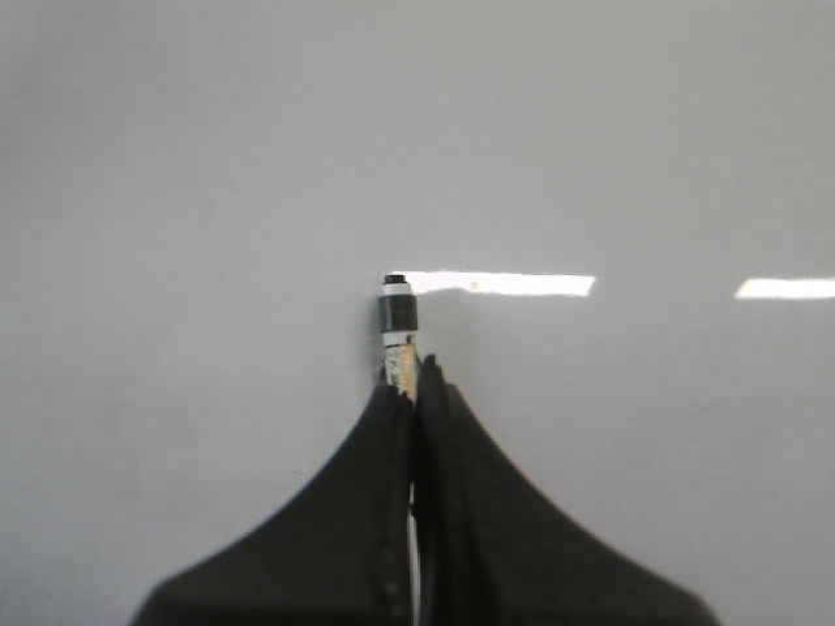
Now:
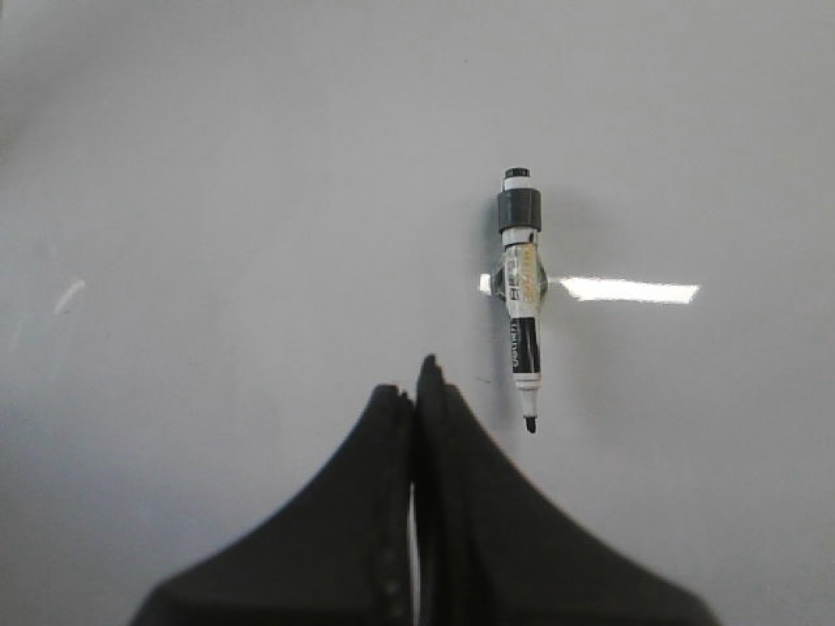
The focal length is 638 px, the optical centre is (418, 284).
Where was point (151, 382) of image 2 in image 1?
[48, 486]
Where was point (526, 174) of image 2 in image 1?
[403, 280]
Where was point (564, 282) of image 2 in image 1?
hidden
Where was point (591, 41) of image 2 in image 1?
[459, 153]
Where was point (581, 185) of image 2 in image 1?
[453, 284]
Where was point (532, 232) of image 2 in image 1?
[410, 334]
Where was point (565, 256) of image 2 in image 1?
[441, 348]
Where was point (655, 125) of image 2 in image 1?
[516, 230]
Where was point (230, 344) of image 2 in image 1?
[126, 446]
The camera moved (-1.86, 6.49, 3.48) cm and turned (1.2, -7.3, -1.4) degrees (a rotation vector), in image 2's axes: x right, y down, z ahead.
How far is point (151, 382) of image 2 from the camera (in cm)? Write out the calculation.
Same point in image 1: (48, 486)
Lens distortion: small
Without the rotation = (48, 486) rotated by (-1.2, 7.3, 1.4) degrees = (143, 480)
Shift in y = 480 − 382 = 98 px
Pixels from centre = 480 − 284 = 196 px
Depth = (focal length × move down − pixels from centre × move ahead) / shift = (638 × 6.49 − 196 × 3.48) / 98 = (4140.62 − 682.08) / 98 = 3458.54 / 98 = 35.3 cm
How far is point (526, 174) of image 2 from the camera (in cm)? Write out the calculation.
Same point in image 1: (403, 280)
Lens distortion: small
Without the rotation = (403, 280) rotated by (-1.2, 7.3, 1.4) degrees = (484, 294)
Shift in y = 294 − 174 = 120 px
Pixels from centre = 294 − 284 = 10 px
Depth = (focal length × move down − pixels from centre × move ahead) / shift = (638 × 6.49 − 10 × 3.48) / 120 = (4140.62 − 34.8) / 120 = 4105.82 / 120 = 34.2 cm
